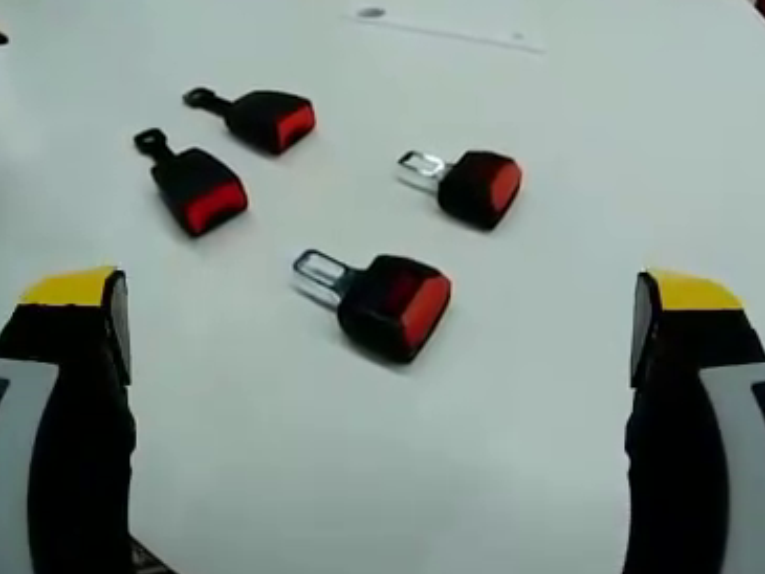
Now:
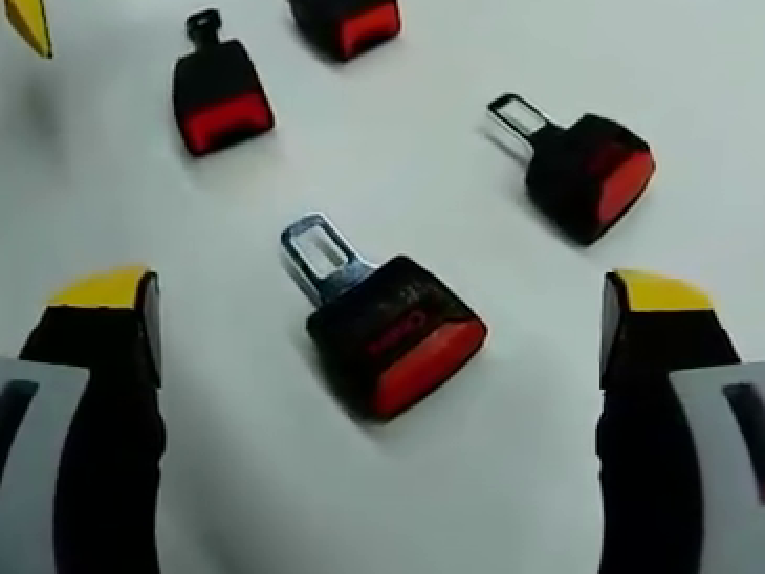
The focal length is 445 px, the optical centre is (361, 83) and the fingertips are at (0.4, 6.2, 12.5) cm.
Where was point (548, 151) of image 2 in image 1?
[447, 178]
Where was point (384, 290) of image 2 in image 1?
[380, 272]
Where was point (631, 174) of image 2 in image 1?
[506, 179]
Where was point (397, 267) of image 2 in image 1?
[381, 261]
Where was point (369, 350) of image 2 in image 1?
[387, 308]
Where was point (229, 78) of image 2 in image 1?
[206, 174]
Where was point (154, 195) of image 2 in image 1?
[169, 274]
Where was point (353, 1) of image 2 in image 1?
[277, 106]
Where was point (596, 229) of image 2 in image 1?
[494, 219]
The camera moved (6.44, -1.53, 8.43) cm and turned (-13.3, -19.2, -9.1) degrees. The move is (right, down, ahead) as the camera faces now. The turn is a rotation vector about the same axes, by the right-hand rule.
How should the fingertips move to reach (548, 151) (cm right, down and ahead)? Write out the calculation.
In image 1: (447, 178)
Lens distortion: too large to triangulate
Depth ≈ 18.1 cm
Right of the camera ≈ 8.1 cm
Down from the camera ≈ 3.0 cm
Offset = (right, down, depth) − fingertips = (8.1, 3.0, 18.1) − (0.4, 6.2, 12.5) = (7.7, -3.2, 5.6) cm
Would the fingertips close on that exact spot? no
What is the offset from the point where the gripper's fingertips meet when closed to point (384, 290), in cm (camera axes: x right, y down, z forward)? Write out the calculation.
In image 1: (380, 272)
Lens distortion: noticeable, but triangulation still works here
Without the rotation = (380, 272) rotated by (13.3, 19.2, 9.1) degrees = (508, 179)
Disparity in x = 508 − 384 = 124 px
Pixels from centre = 508 − 361 = 147 px
Depth = (focal length × move right − pixels from centre × move ahead) / disparity = (445 × 6.44 − 147 × 8.43) / 124 = (2865.8 − 1239.21) / 124 = 1626.59 / 124 = 13.1 cm
Right of the camera ≈ 0.7 cm
Down from the camera ≈ 6.6 cm
Offset = (right, down, depth) − fingertips = (0.7, 6.6, 13.1) − (0.4, 6.2, 12.5) = (0.3, 0.4, 0.6) cm
Would the fingertips close on that exact spot? maybe
